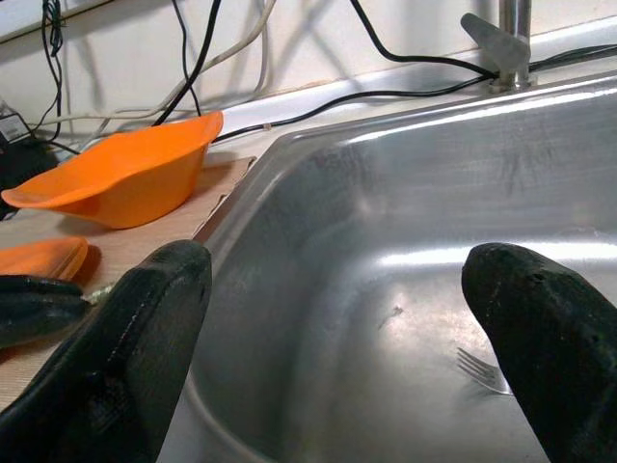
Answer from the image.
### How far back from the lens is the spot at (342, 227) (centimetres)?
44.9 centimetres.

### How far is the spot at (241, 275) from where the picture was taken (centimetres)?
29.0 centimetres.

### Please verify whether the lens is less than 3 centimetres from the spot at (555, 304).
Nope.

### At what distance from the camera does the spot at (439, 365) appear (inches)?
14.1 inches.

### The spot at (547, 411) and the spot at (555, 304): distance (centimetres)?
2.1 centimetres.

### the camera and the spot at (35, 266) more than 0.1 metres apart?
Yep.

